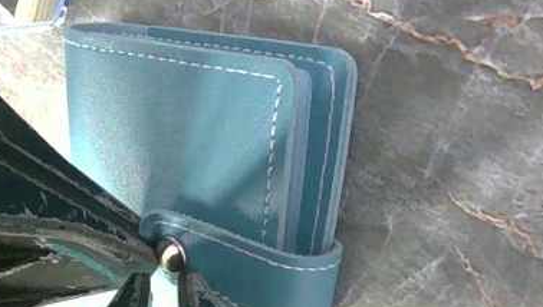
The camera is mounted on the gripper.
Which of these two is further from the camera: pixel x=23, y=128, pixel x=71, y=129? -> pixel x=71, y=129
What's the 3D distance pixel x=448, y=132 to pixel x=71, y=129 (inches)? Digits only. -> 3.6
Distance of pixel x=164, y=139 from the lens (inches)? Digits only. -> 5.5
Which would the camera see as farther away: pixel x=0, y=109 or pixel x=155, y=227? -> pixel x=155, y=227
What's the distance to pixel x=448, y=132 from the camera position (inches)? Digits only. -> 5.0
